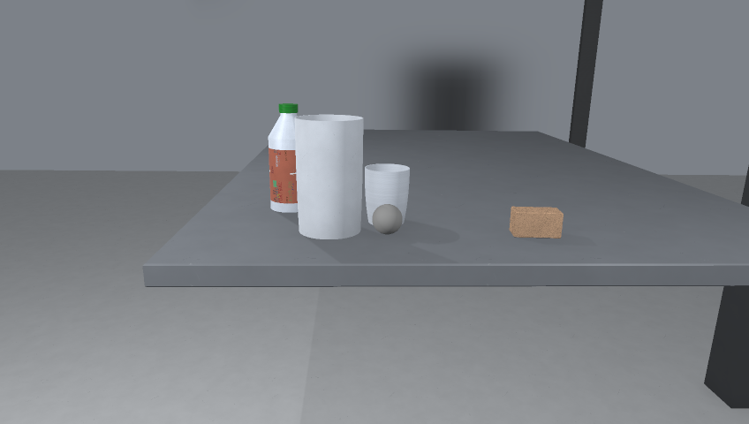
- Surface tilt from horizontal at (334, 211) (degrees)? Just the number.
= 88
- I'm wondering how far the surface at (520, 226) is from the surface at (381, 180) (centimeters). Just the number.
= 20.6
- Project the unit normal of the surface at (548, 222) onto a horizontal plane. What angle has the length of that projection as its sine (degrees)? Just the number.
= 90
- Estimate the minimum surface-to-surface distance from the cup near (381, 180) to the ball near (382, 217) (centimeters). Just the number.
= 0.8
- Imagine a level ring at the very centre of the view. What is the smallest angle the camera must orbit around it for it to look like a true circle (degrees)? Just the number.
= 75
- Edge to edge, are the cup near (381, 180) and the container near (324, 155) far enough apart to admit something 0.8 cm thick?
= yep
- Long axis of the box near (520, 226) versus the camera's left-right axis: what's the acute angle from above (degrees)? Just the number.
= 2
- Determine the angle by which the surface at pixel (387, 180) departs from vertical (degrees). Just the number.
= 1
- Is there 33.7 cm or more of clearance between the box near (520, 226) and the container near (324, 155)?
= nope
